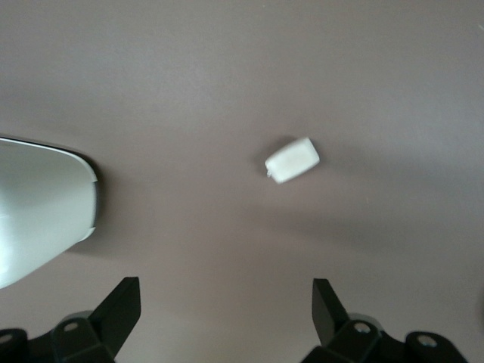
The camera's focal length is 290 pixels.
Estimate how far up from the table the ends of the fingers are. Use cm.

about 24.7 centimetres

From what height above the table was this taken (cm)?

about 39.2 centimetres

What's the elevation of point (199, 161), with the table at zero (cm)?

about 0.0 centimetres

